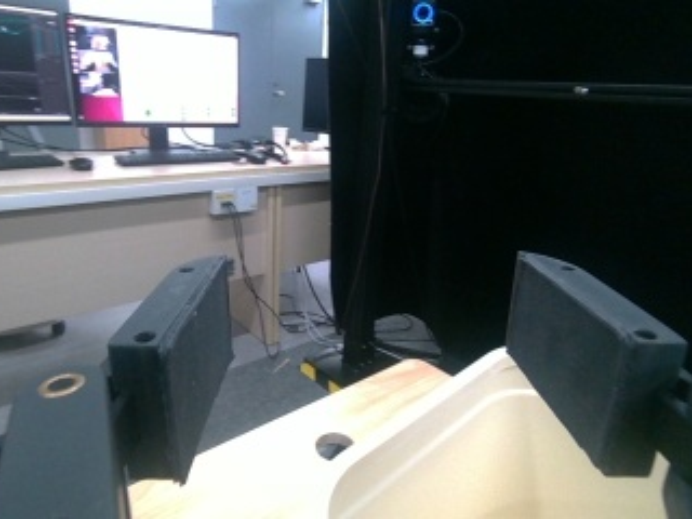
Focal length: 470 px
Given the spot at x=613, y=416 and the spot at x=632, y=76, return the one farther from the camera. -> spot at x=632, y=76
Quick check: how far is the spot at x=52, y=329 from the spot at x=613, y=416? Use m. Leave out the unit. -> 2.11
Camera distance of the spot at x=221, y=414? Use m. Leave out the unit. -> 1.46
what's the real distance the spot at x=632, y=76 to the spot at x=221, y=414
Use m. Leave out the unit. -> 1.42
